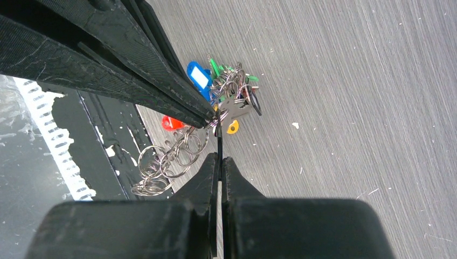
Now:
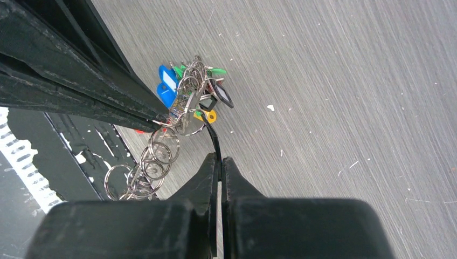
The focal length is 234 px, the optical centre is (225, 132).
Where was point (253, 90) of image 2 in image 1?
[280, 106]
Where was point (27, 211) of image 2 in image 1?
[58, 193]
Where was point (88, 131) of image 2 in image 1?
[120, 127]
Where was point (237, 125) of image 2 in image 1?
[260, 139]
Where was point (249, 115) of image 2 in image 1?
[273, 130]
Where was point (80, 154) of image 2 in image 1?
[110, 147]
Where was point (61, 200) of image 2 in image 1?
[88, 189]
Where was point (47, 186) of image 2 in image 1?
[78, 173]
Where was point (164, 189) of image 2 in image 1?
hidden
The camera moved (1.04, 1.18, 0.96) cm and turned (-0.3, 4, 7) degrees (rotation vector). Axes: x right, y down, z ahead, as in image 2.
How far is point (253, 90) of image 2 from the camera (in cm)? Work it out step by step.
Same point in image 1: (280, 106)
Lens distortion: small
Without the rotation = (280, 106) rotated by (0.3, -4, -7) degrees = (259, 100)
Shift in y = 100 - 90 = 10 px
Pixels from centre = 100 - 132 = -32 px
Depth = (focal length * move down - pixels from centre * move ahead) / shift = (234 * 1.18 - (-32) * 0.96) / 10 = (276.12 - (-30.72)) / 10 = 306.84 / 10 = 30.7 cm
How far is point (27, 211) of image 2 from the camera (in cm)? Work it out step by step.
Same point in image 1: (58, 193)
Lens distortion: small
Without the rotation = (58, 193) rotated by (0.3, -4, -7) degrees = (42, 217)
Shift in x = 42 - 27 = 15 px
Pixels from centre = 42 - 225 = -183 px
Depth = (focal length * move right - pixels from centre * move ahead) / shift = (234 * 1.04 - (-183) * 0.96) / 15 = (243.36 - (-175.68)) / 15 = 419.04 / 15 = 27.9 cm
